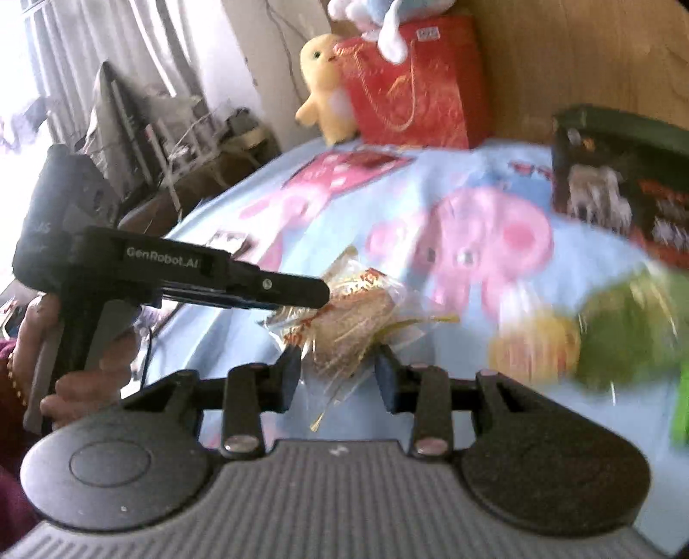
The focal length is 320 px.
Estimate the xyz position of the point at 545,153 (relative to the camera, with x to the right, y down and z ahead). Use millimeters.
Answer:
(256, -149, 310)

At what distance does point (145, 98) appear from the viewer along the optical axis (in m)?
0.587

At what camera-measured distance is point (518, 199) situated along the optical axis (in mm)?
249

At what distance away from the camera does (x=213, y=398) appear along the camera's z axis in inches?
3.28

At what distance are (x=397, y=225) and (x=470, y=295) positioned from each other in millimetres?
104

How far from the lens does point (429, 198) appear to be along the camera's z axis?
0.954ft

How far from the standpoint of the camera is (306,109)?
519 mm

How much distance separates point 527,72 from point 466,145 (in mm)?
149

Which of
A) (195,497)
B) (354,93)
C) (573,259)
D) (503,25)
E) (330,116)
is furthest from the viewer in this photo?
(330,116)

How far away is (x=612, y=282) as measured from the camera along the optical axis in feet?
0.481

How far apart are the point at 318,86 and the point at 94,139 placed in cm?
59.9

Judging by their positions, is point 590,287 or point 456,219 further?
point 456,219

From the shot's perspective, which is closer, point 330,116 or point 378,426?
point 378,426

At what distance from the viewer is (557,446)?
4.5 cm

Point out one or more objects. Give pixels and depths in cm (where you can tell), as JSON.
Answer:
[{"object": "dark snack box", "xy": [625, 194]}, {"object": "cartoon bedsheet", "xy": [353, 202], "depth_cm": 33.5}]

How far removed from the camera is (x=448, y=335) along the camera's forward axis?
0.169 meters

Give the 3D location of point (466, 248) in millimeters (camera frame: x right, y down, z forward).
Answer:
(96, -20, 222)

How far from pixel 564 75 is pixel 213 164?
0.702 metres
